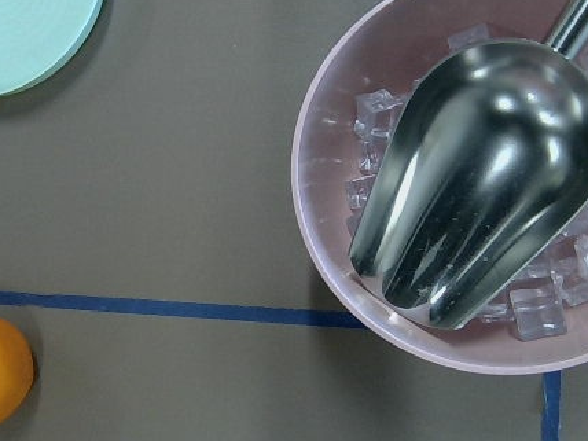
I want to know how far the spot at (210, 117) is from the camera. I need it in meters. Approximately 0.438 m.
How far off is the spot at (407, 344) from whoever took this picture, in meters? Approximately 0.300 m.
Figure out whether the spot at (495, 194) or the spot at (99, 175) is nearer the camera. The spot at (495, 194).
